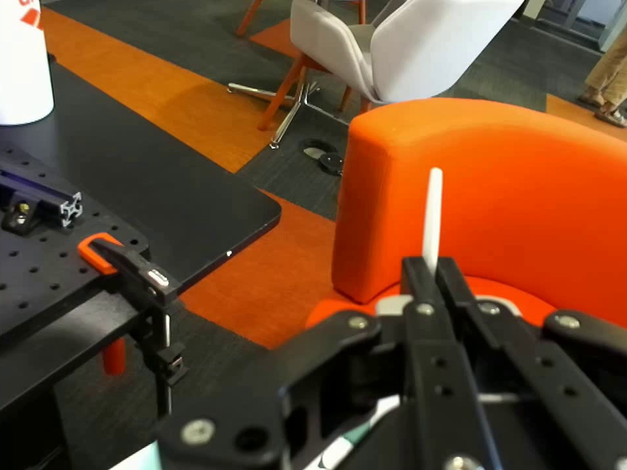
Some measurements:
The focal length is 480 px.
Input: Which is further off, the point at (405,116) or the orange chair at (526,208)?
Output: the orange chair at (526,208)
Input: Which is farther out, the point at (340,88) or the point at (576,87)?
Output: the point at (576,87)
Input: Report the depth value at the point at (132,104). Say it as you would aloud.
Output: one hundred ninety-eight centimetres
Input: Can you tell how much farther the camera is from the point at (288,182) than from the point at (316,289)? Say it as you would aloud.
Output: thirty-four centimetres
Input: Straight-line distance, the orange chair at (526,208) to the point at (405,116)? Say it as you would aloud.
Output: thirty-five centimetres
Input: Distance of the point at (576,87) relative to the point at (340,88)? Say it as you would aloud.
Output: two hundred thirteen centimetres
